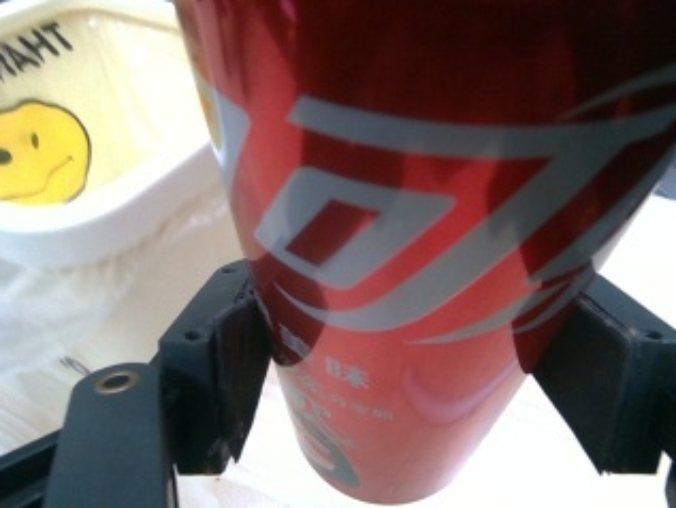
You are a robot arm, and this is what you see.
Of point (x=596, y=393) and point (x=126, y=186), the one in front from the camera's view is point (x=596, y=393).
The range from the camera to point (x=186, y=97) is 275 millimeters.
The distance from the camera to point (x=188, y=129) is 288 millimeters.
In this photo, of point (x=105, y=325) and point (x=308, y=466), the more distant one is point (x=308, y=466).
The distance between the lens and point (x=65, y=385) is 257 millimeters.
